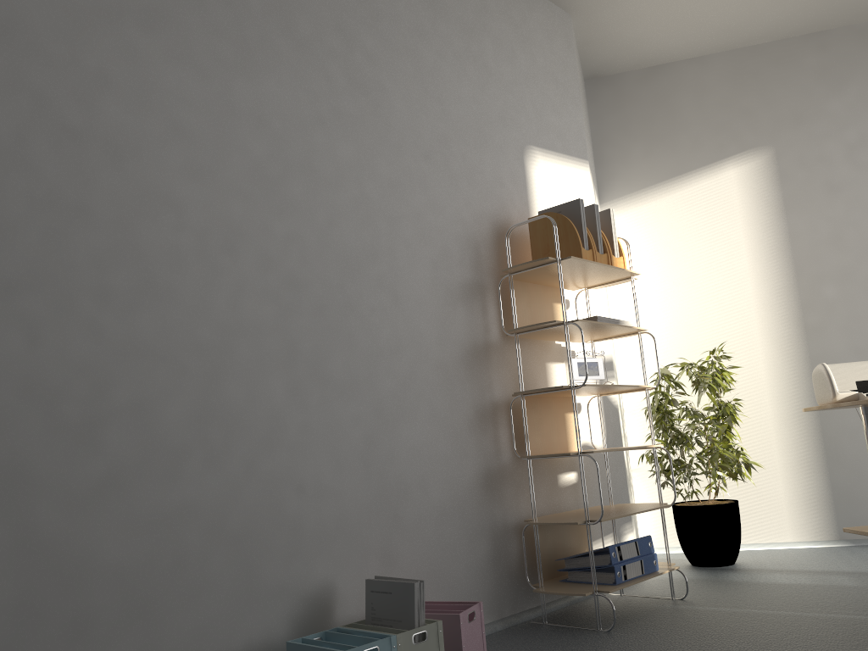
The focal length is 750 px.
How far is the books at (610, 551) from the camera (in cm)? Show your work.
Opposite edges: (565, 568), (653, 544)
Physical size ~ 36.3 cm
Size in the image = sqrt((653 - 565)**2 + (568 - 544)**2) = 91 px
Depth = focal length * physical size / size in the image = 750 * 36.3 / 91 = 299.2 cm
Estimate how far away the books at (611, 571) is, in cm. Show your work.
Opposite edges: (565, 581), (657, 563)
Physical size ~ 37.3 cm
Size in the image = sqrt((657 - 565)**2 + (581 - 563)**2) = 94 px
Depth = focal length * physical size / size in the image = 750 * 37.3 / 94 = 297.6 cm
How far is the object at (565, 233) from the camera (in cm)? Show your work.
Opposite edges: (530, 250), (592, 250)
Physical size ~ 26.0 cm
Size in the image = 592 - 530 = 62 px
Depth = focal length * physical size / size in the image = 750 * 26.0 / 62 = 314.5 cm
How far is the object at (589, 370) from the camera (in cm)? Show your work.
Opposite edges: (571, 368), (613, 368)
Physical size ~ 17.4 cm
Size in the image = 613 - 571 = 42 px
Depth = focal length * physical size / size in the image = 750 * 17.4 / 42 = 310.7 cm
